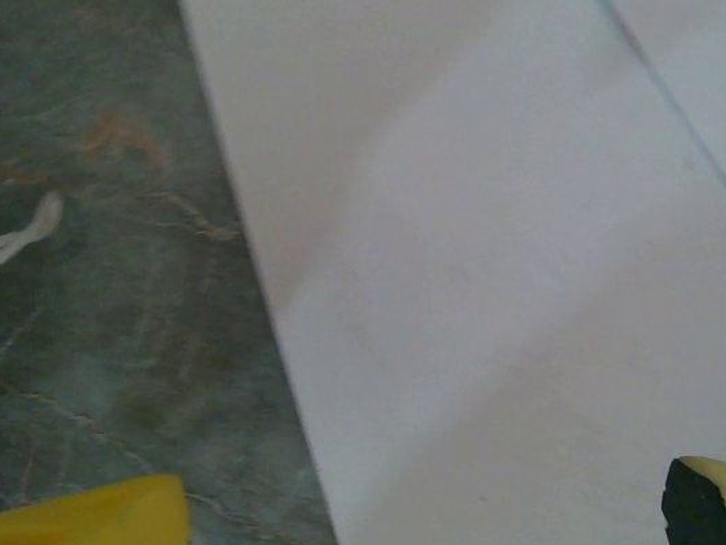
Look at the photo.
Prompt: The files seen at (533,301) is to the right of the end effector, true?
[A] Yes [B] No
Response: A

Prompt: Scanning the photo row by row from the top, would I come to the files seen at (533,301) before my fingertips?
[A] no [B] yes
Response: B

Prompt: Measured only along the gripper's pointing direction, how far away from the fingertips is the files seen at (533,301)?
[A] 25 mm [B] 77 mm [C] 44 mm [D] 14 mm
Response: B

